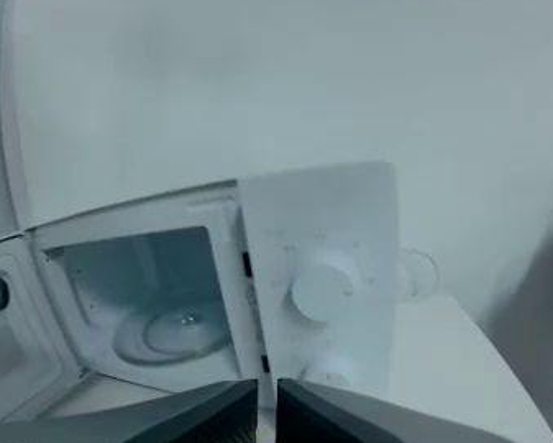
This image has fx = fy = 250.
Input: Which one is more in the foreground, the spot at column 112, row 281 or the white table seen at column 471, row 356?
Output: white table seen at column 471, row 356
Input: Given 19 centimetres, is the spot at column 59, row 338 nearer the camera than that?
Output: No
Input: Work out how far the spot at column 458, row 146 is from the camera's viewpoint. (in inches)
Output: 17.8
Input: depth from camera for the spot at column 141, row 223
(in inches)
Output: 8.4
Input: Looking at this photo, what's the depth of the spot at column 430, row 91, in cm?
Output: 44.9
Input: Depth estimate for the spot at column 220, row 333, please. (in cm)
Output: 35.1
